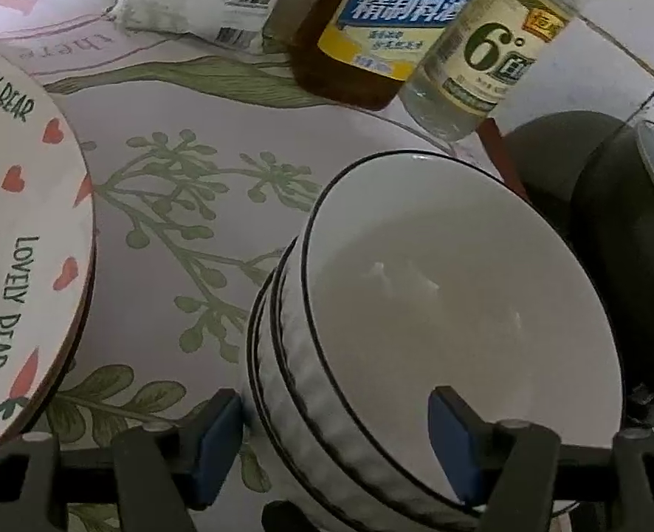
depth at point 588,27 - 40.7 cm
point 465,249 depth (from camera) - 20.1 cm
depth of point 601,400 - 16.5 cm
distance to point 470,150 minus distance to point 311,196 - 12.4 cm
